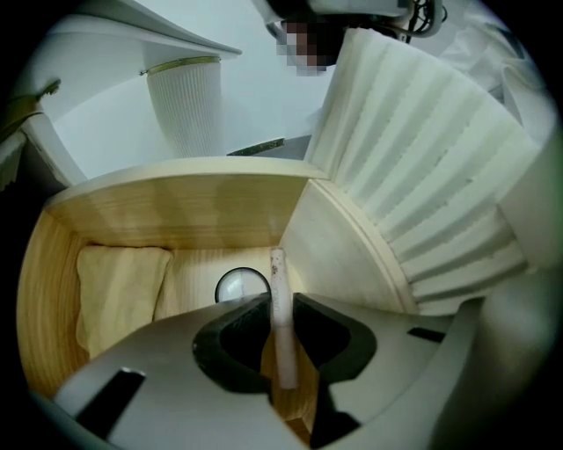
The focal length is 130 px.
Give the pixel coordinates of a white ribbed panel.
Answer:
(422, 176)

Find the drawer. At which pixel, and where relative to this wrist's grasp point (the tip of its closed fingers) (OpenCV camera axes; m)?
[177, 214], offset (-0.077, -0.061, -0.034)

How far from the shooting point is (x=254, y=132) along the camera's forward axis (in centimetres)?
90.9

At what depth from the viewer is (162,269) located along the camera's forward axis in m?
0.100

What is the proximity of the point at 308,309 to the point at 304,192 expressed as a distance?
0.251 feet

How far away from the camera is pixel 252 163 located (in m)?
0.065

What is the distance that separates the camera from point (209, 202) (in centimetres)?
7.3

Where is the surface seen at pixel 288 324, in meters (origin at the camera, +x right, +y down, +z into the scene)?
(0.007, 0.081, 0.095)

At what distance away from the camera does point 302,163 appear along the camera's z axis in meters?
0.074

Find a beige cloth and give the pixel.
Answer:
(119,294)

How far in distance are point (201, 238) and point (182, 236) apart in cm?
1.6

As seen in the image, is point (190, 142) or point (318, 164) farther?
point (190, 142)

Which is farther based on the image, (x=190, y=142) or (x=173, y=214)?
(x=190, y=142)

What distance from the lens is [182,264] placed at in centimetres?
11.0

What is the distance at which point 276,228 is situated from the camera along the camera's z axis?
0.354ft

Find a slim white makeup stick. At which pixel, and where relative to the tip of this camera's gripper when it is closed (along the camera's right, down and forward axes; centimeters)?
(279, 328), offset (-0.9, 3.1, -1.7)

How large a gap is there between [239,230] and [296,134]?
1412 millimetres

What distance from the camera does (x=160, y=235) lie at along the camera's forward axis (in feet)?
0.301

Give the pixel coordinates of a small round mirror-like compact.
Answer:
(240, 285)

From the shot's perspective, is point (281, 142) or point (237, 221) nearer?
point (237, 221)

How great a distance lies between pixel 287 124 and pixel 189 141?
2.993 feet

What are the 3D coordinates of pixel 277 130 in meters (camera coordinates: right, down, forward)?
(-0.023, -0.839, 1.011)
